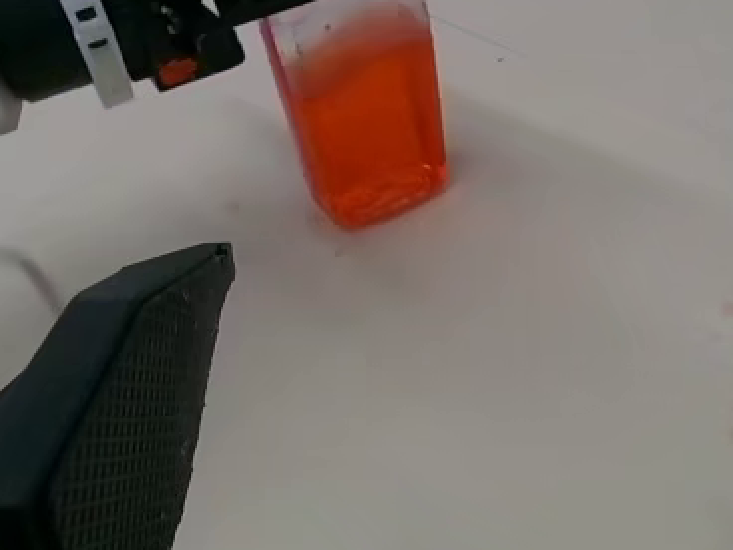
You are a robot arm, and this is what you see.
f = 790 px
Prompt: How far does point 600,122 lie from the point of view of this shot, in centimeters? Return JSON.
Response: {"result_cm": 33.2}

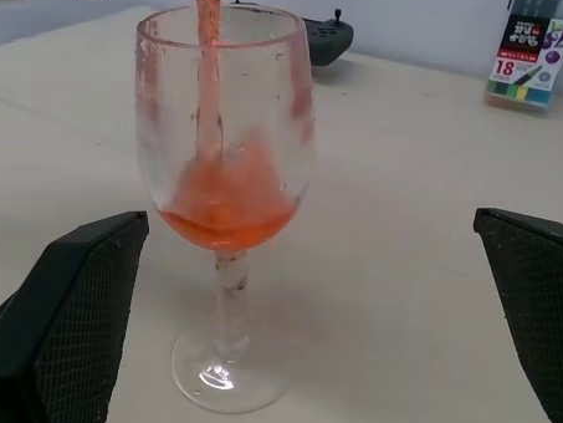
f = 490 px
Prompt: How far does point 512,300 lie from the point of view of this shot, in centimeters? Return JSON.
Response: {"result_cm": 9.3}

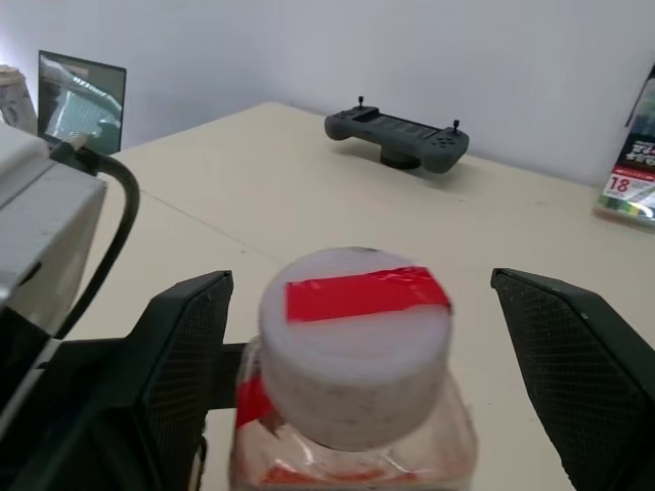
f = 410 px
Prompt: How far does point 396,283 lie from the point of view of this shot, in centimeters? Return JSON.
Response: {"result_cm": 8.4}

